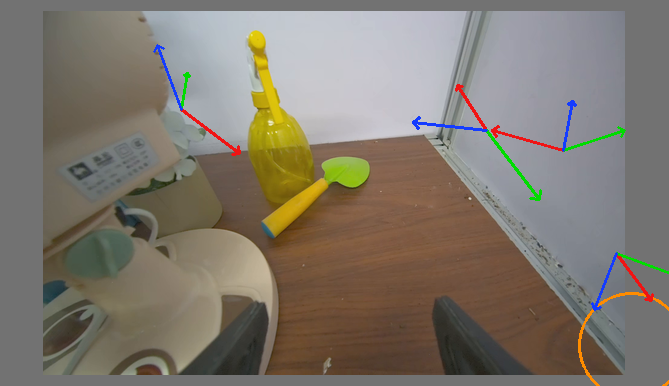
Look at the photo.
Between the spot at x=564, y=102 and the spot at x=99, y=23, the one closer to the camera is the spot at x=99, y=23.
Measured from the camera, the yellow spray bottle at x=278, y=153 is 26.5 cm away.
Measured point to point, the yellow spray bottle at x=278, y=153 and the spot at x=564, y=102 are 35.9 cm apart.
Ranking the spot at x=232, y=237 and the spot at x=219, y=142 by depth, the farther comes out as the spot at x=219, y=142.
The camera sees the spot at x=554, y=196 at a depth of 27.1 cm.
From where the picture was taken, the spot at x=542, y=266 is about 25.7 cm away.
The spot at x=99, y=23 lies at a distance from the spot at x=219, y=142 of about 36.7 cm.
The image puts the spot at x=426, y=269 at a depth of 22.8 cm.
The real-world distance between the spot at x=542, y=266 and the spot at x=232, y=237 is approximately 38.6 cm.
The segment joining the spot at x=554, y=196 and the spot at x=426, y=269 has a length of 20.8 cm.
